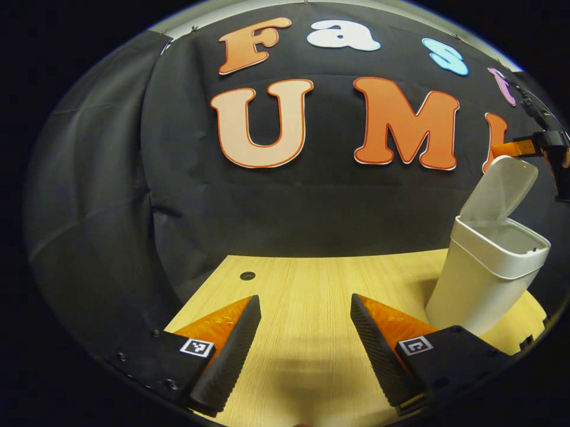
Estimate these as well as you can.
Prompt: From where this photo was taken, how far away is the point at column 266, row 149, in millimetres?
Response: approximately 517 mm

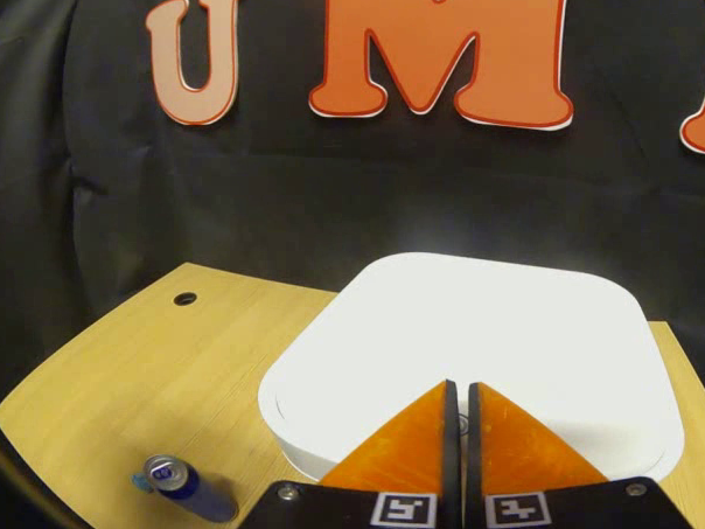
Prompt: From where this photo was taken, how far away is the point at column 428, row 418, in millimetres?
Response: approximately 122 mm

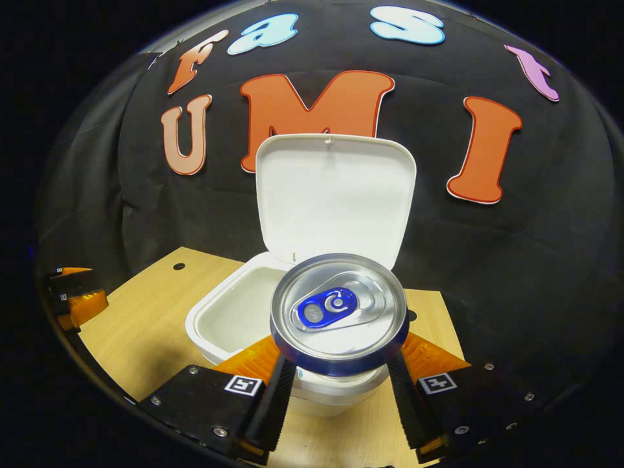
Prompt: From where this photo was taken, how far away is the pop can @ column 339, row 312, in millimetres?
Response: approximately 87 mm

